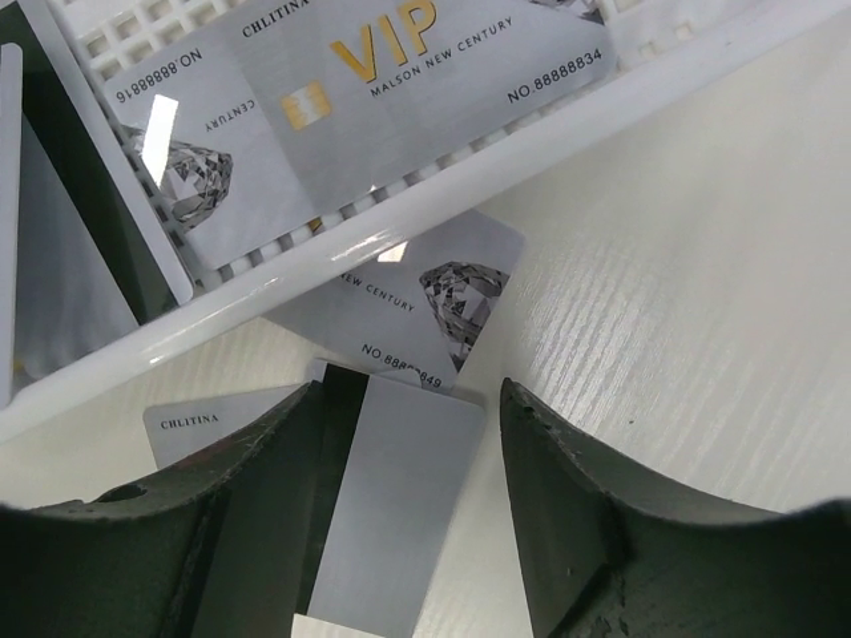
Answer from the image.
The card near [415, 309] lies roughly 2.4 cm from the fingertips.
